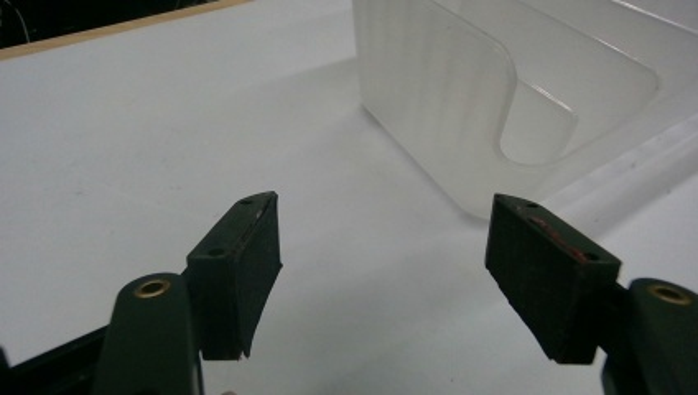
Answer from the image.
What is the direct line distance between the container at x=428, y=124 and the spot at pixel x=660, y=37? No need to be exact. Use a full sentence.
Going straight from the container at x=428, y=124 to the spot at pixel x=660, y=37 covers 5 in.

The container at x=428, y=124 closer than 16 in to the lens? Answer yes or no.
yes

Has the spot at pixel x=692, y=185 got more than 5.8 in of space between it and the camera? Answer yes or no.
yes

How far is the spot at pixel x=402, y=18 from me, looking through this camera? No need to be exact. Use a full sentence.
The spot at pixel x=402, y=18 sits 6 in from the camera.

